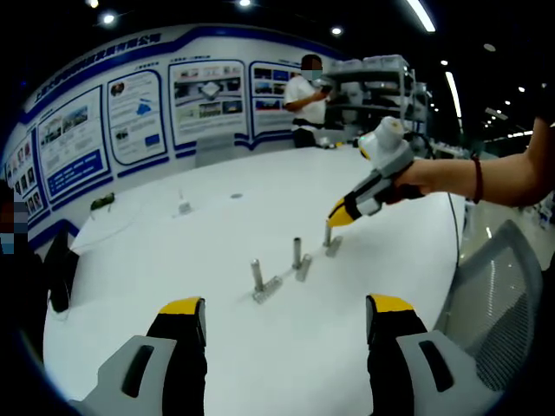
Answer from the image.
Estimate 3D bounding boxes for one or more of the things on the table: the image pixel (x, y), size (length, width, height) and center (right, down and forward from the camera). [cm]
- silver metal cylinder: [255, 265], [1.1, 0.7, 5.8], [-2.7, 10.0, 24.5] cm
- silver metal cylinder: [297, 249], [1.1, 0.5, 5.6], [3.1, 7.7, 28.5] cm

